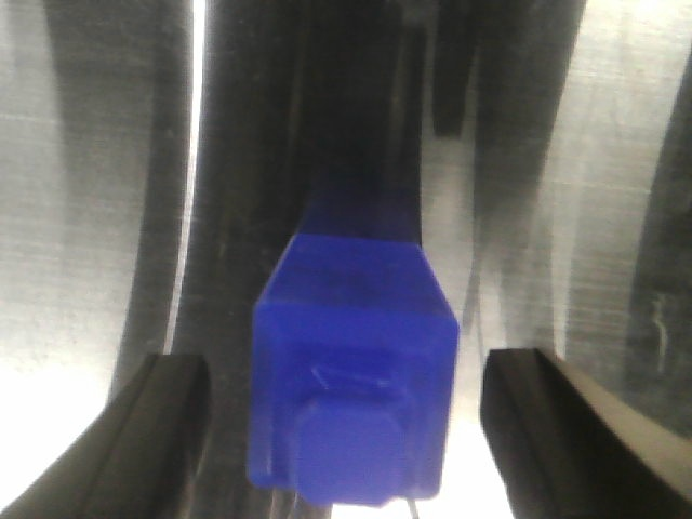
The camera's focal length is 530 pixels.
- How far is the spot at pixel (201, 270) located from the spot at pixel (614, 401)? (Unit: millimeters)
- That's roughly 141 mm.
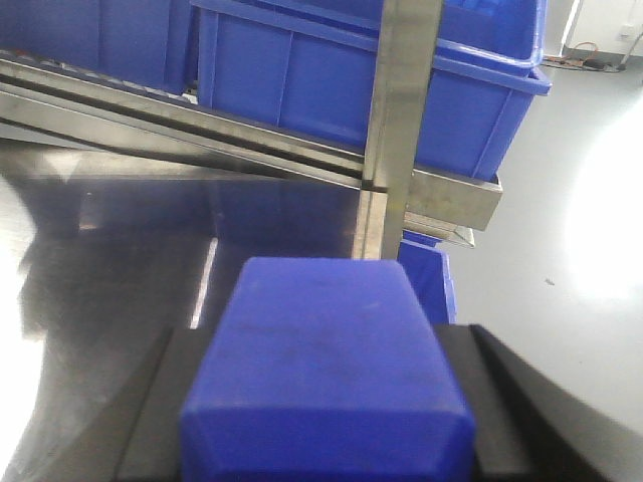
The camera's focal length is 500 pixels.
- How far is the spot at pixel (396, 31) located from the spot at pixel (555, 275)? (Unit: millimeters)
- That's roughly 1444 mm.
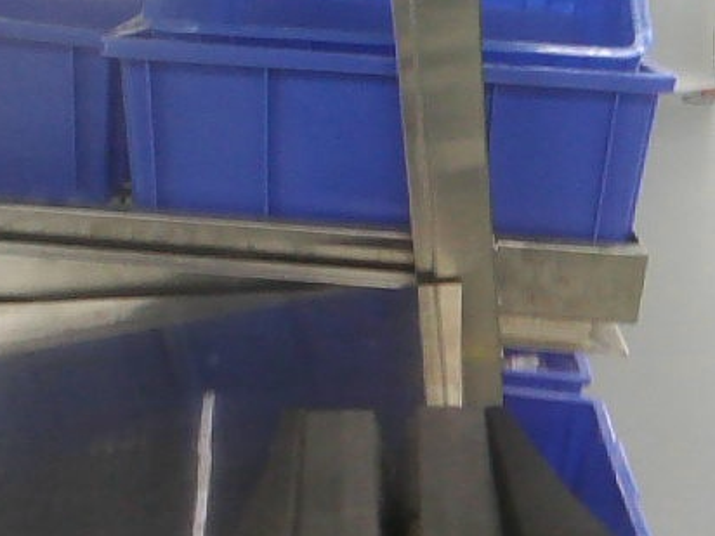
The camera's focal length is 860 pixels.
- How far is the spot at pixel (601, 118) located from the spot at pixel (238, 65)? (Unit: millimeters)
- That's roughly 302 mm.
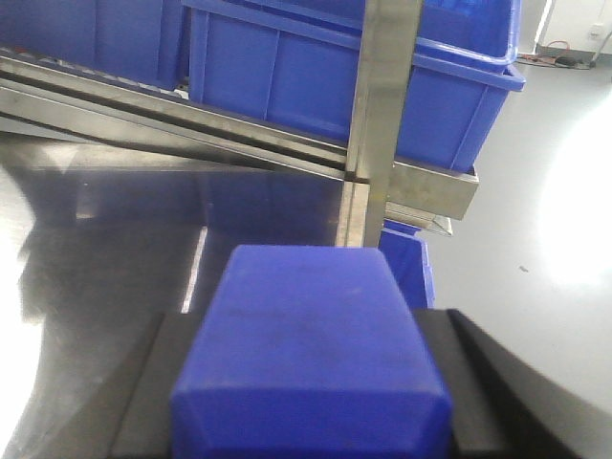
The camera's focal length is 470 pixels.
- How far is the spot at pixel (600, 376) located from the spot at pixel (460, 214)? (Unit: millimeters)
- That's roughly 962 mm.
